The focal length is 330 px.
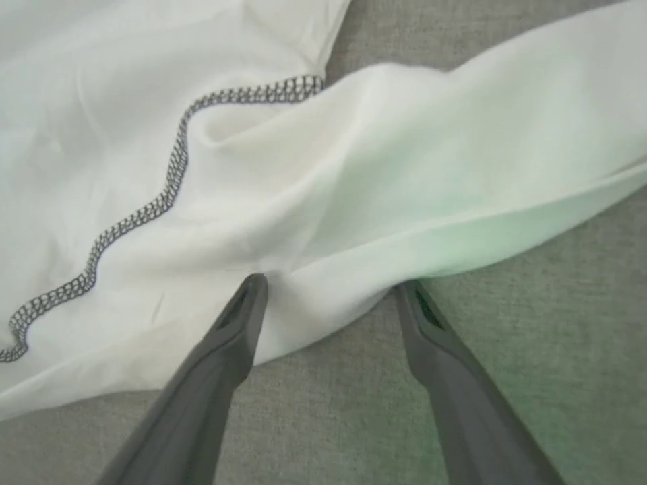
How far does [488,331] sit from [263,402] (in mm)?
82

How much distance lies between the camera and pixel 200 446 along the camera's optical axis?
0.062 m

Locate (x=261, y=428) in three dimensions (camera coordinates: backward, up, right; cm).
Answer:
(-12.0, -6.7, -2.2)

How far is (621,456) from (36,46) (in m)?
0.266

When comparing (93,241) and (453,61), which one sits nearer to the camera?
(453,61)

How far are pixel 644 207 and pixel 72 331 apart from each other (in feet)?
0.670

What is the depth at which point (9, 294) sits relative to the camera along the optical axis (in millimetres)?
143

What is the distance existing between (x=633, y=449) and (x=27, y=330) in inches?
8.79

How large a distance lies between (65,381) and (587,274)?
191 mm

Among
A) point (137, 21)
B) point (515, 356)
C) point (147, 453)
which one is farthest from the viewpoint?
point (137, 21)

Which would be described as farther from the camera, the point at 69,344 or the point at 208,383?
the point at 69,344

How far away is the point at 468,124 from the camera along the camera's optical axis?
0.082 metres

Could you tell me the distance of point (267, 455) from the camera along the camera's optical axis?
4.72 inches

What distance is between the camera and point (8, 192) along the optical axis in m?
0.145

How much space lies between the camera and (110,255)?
125mm

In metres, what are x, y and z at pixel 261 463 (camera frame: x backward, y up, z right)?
(-0.121, -0.081, -0.023)

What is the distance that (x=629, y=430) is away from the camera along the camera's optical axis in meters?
0.090

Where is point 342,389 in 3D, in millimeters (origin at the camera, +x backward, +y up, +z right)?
(-115, -51, 7)

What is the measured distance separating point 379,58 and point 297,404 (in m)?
0.124

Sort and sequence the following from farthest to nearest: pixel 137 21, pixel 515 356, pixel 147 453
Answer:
pixel 137 21 > pixel 515 356 > pixel 147 453

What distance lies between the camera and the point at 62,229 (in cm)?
13.9

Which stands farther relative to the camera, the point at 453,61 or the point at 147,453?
the point at 453,61

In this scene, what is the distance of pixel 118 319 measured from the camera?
125 millimetres
